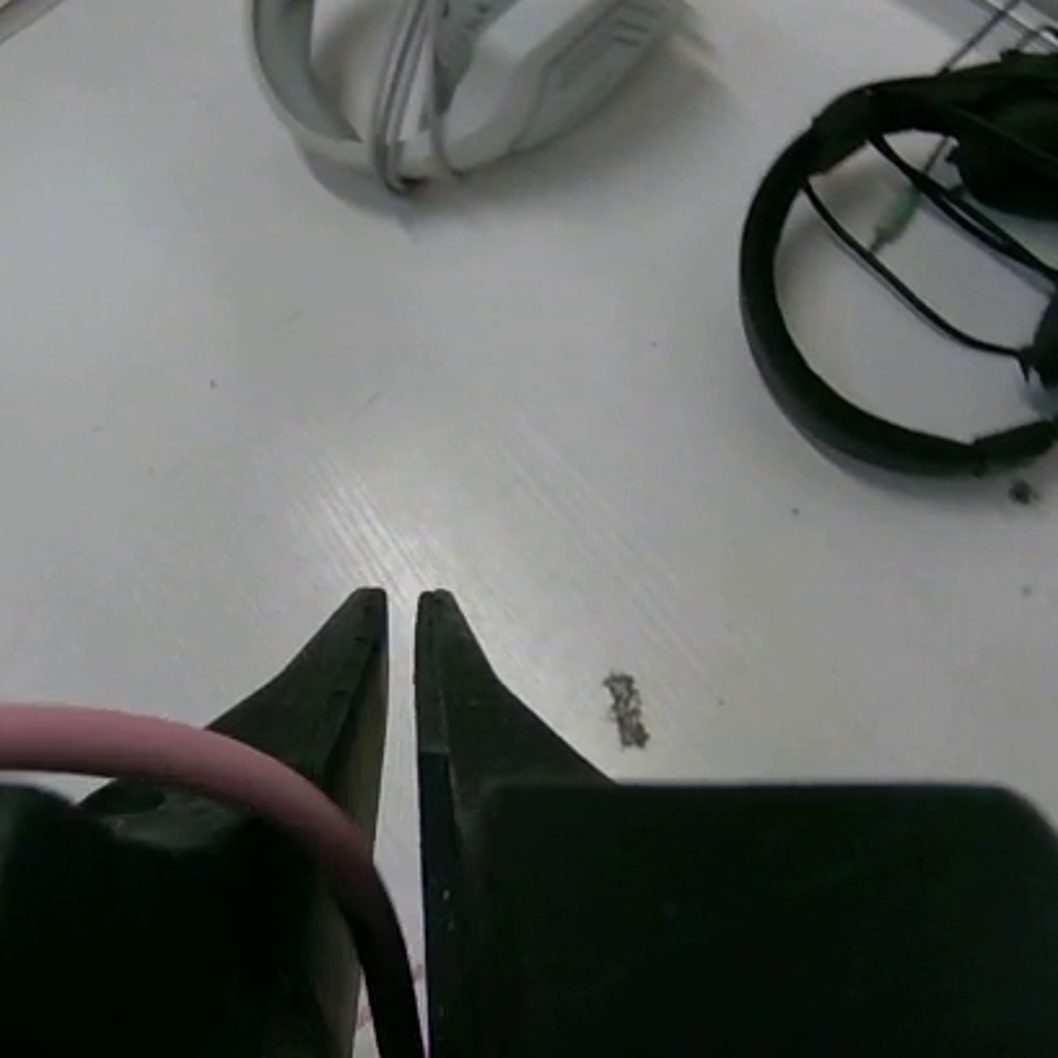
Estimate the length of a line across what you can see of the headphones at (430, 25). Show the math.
Actual size ≈ 19.9 cm
Edges: (250, 25), (667, 25)
Size in the image = 667 - 250 = 417 px
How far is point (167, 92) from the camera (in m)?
0.567
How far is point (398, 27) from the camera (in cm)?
45.6
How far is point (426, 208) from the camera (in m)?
0.493
